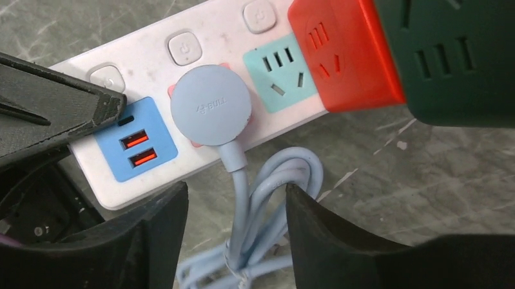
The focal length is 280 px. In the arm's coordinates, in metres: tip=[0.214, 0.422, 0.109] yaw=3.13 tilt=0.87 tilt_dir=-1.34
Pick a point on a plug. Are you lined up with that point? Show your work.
Plug: pixel (210, 106)
Where the gripper would land if lowered vertically: (236, 188)
Error right in the image ≈ -0.003 m
Error up in the image ≈ 0.040 m
Image right, in the arm's axes = (cos(yaw), sin(yaw)) = (cos(3.13), sin(3.13)) = (-1.000, 0.012)
Image up, in the arm's axes = (-sin(yaw), cos(yaw)) = (-0.012, -1.000)
Move = error right × image right + error up × image up = -0.003 × (-1.000, 0.012) + 0.040 × (-0.012, -1.000) = (0.003, -0.040) m
New position = tip + move = (0.214, 0.422) + (0.003, -0.040) = (0.217, 0.382) m
Length of the move = √(0.003² + (-0.040)²) = 0.040 m
Lined up (within 0.02 m)? 0.040 ≥ 0.02, so no
